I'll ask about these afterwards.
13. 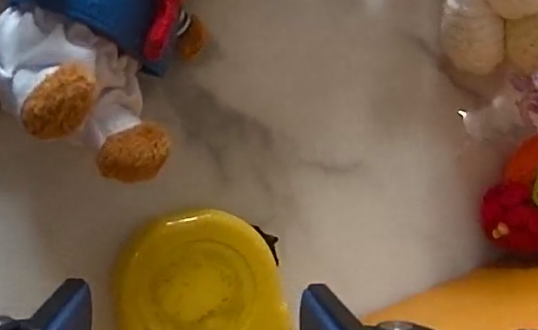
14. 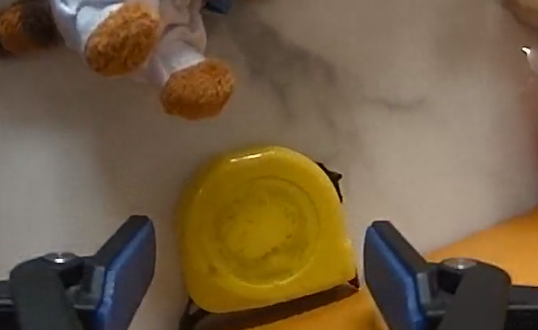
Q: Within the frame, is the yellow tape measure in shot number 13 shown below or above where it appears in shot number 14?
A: below
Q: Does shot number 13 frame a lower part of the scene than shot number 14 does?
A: no
